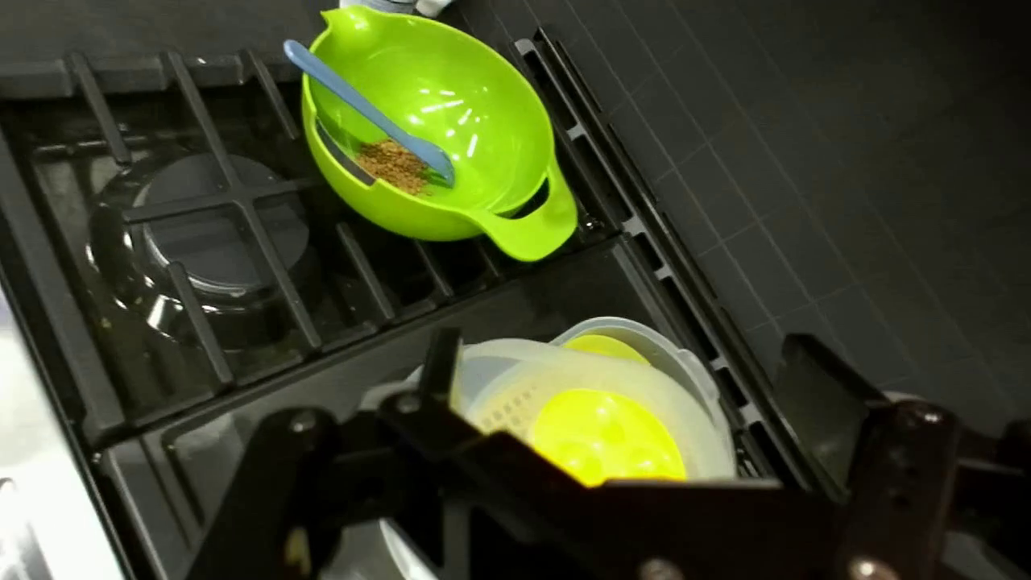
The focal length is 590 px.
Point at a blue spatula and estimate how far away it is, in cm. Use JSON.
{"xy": [363, 104], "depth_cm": 41.8}
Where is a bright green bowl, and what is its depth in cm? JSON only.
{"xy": [483, 104], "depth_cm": 48.2}
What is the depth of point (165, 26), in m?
0.545
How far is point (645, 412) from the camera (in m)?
0.361
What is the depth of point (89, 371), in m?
0.322
